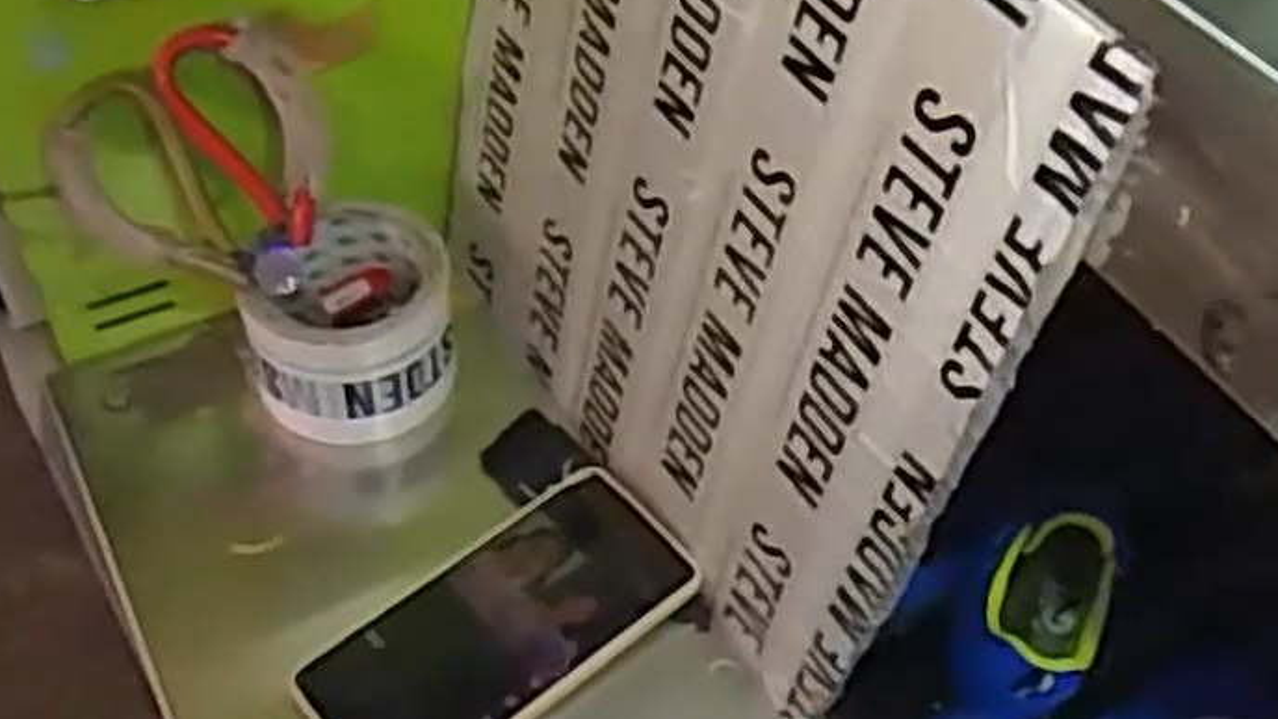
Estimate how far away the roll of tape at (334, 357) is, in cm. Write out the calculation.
Opposite edges: (345, 201), (345, 447)
Real size ~ 11.8 cm
Size in pixels = 447 - 201 = 246 px
Focal length ~ 1350 px
Distance = focal length * real size / size in pixels = 1350 * 11.8 / 246 = 64.8 cm
